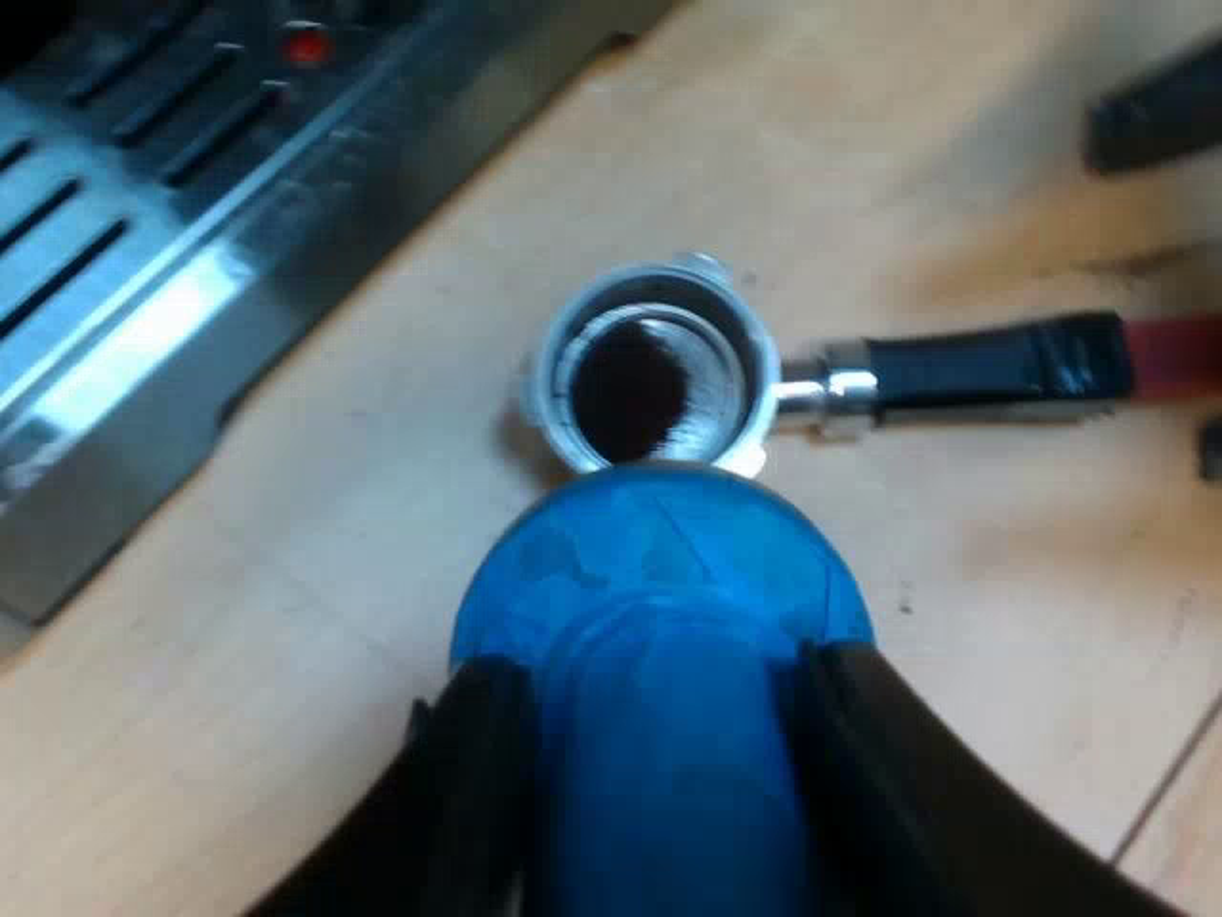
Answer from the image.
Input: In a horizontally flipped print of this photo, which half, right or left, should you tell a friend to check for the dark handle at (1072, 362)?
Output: Left
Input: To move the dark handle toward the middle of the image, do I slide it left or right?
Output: Left
